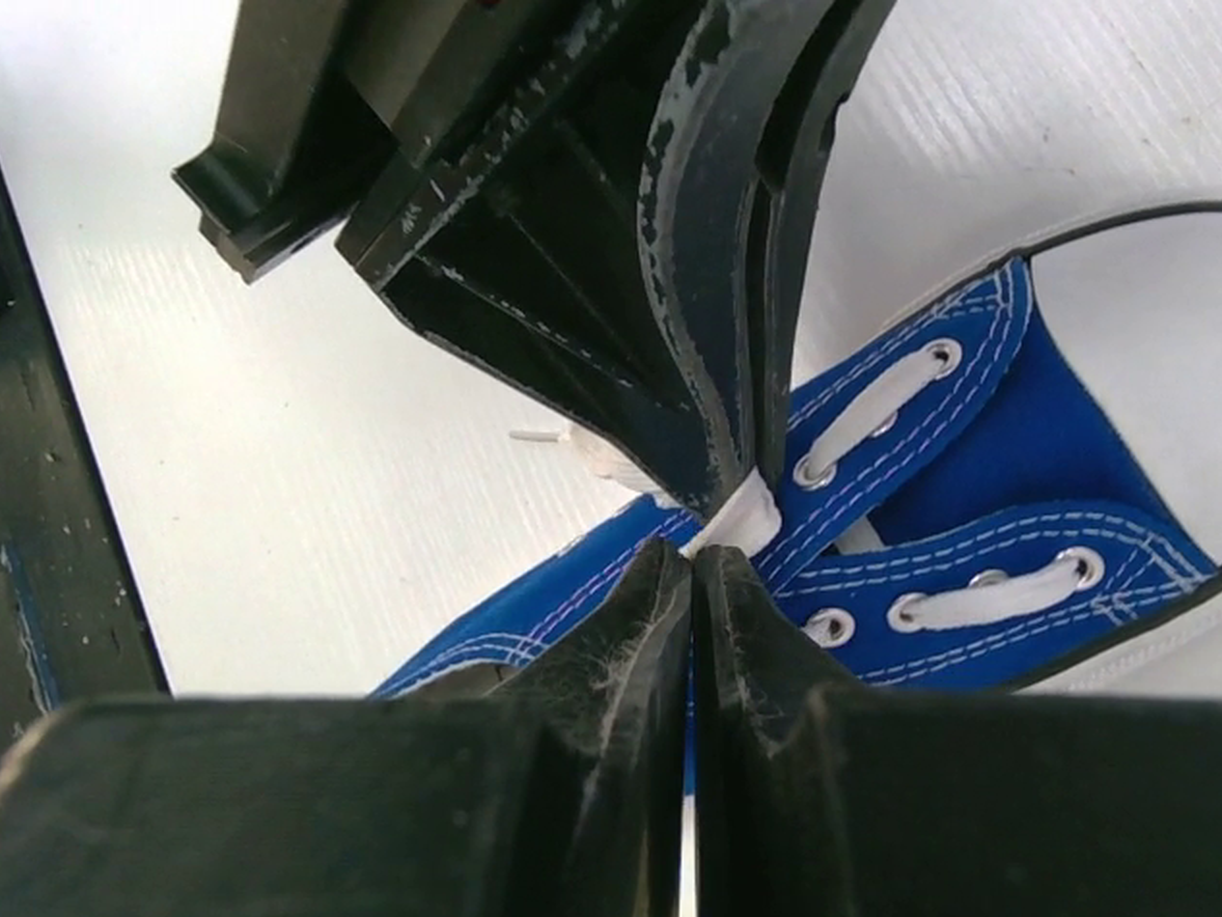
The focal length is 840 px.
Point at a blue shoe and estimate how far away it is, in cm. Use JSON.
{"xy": [1089, 435], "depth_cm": 15.6}
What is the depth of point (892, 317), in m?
0.211
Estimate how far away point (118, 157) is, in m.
0.343
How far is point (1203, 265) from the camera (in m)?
0.152
